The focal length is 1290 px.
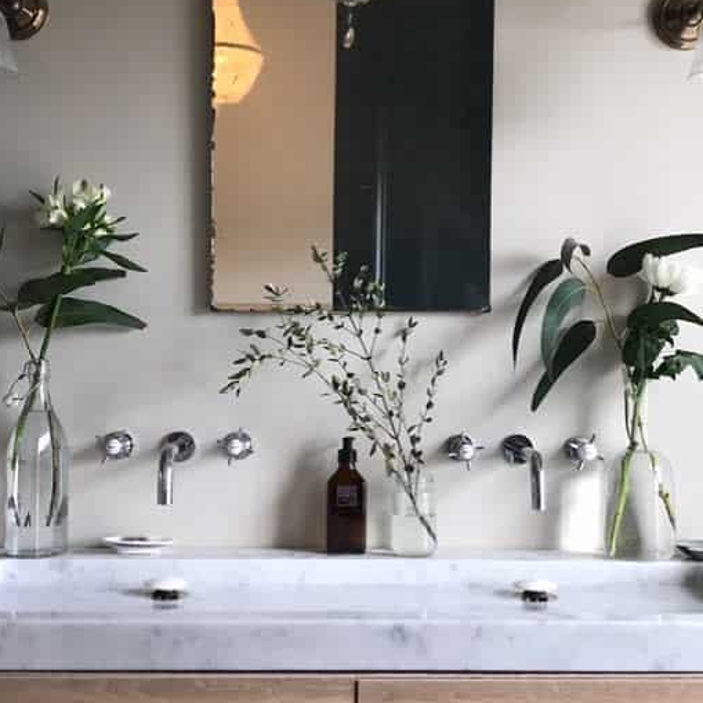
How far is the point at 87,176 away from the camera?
2.06 metres

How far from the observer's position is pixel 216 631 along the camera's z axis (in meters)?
1.56

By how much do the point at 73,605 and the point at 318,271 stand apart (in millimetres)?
635

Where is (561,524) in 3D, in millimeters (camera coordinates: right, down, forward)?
(338, 278, 2071)

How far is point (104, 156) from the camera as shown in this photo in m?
2.06

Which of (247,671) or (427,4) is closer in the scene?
(247,671)

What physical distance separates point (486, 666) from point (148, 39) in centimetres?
113

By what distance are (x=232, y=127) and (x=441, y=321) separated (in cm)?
45

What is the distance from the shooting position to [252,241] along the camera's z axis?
205 centimetres

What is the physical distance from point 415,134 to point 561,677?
0.90m

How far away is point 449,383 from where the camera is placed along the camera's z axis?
81.6 inches

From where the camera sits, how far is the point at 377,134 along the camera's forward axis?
204 centimetres

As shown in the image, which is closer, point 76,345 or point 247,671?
point 247,671

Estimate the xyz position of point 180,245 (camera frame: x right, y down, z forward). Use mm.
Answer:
(-275, -171, 2068)

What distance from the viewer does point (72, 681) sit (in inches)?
60.9

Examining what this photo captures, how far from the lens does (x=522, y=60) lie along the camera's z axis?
6.80 ft

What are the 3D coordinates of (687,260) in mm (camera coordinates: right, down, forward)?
(541, -147, 2069)

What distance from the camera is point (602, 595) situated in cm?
191

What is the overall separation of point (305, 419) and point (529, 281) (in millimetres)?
424

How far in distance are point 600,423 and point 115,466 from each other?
782 millimetres

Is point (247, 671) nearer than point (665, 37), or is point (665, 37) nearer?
point (247, 671)
